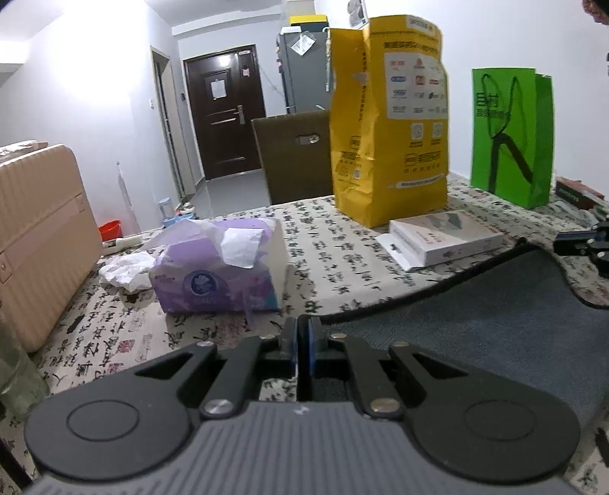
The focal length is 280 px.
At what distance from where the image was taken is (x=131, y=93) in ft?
6.410

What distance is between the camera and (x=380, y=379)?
0.225 feet

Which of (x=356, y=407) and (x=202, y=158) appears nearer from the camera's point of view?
(x=356, y=407)

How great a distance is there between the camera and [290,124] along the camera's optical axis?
0.986m

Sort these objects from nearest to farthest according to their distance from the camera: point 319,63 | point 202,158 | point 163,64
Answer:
point 319,63 → point 163,64 → point 202,158

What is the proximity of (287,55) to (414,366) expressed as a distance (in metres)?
3.074

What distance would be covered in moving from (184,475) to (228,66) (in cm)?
480.6

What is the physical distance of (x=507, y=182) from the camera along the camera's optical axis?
44.5 centimetres

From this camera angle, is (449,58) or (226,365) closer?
(226,365)

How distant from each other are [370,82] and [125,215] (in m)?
2.719

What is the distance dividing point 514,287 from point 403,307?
0.416 feet

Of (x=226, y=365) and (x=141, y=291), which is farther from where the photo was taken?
(x=141, y=291)

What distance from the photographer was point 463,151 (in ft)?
3.621

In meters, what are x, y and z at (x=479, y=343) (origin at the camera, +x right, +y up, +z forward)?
(0.139, -0.071, 0.185)

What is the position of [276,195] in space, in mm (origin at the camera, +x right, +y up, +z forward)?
(-98, 218, 1054)

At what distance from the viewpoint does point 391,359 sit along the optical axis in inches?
3.25

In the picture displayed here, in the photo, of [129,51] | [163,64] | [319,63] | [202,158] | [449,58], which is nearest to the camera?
[449,58]

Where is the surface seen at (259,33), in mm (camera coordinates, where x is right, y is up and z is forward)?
(-689, 3446, 3421)

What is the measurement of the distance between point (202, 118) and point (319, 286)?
14.892ft

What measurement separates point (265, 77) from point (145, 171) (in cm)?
263.7

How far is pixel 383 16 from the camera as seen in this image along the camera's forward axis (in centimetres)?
26.3

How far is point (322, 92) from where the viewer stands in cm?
257.4

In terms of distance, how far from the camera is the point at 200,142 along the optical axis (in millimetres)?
4117
